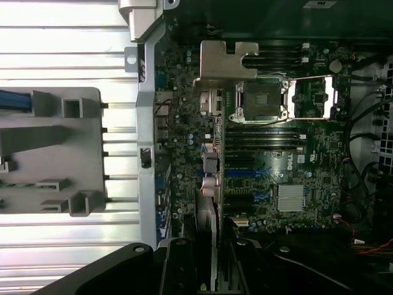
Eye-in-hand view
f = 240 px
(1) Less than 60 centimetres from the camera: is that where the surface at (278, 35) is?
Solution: Yes.
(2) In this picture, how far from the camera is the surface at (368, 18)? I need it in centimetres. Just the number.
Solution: 29.5
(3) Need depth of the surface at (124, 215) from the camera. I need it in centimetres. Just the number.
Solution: 41.4
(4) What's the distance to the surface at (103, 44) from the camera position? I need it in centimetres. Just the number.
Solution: 37.9
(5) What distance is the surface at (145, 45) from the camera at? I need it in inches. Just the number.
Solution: 9.3
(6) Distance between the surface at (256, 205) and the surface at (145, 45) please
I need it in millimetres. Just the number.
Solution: 293
